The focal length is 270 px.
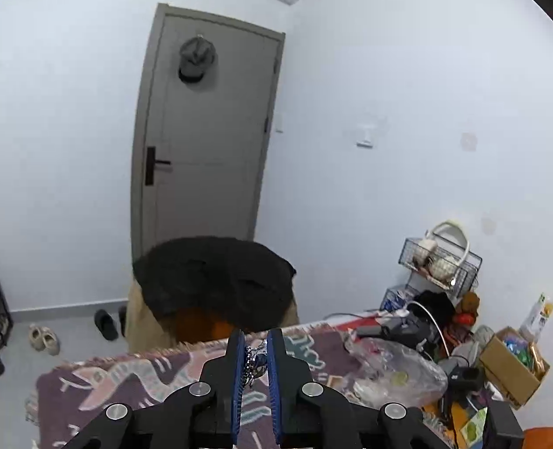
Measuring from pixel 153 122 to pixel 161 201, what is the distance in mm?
495

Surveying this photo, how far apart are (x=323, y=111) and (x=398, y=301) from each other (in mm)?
1022

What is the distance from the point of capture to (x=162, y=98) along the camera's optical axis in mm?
1361

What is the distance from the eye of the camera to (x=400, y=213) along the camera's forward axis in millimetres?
1014

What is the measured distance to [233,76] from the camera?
1.546 m

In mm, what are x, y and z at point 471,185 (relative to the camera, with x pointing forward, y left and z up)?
(757, -676, 163)

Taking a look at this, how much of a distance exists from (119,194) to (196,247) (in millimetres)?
970

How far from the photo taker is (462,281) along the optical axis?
702 millimetres

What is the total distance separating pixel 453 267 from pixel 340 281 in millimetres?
636

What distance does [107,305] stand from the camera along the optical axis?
5.016ft

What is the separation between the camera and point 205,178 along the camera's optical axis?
1.691 meters

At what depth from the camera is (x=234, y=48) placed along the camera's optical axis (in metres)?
1.464

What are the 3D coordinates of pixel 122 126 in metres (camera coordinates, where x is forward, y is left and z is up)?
(1.290, 0.852, 0.598)

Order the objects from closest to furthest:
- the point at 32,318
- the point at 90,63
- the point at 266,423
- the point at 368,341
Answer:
the point at 266,423 → the point at 368,341 → the point at 90,63 → the point at 32,318

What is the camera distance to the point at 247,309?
29.20 inches

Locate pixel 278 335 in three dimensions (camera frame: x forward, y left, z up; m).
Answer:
(0.110, -0.001, -0.048)

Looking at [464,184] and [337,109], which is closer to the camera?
[464,184]

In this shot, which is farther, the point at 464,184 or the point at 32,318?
the point at 32,318

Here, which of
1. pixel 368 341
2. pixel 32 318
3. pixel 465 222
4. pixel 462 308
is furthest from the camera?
pixel 32 318

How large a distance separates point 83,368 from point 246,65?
5.885 feet

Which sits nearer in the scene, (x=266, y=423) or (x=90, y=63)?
(x=266, y=423)

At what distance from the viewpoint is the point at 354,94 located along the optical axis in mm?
1181

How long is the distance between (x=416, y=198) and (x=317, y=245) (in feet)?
2.049
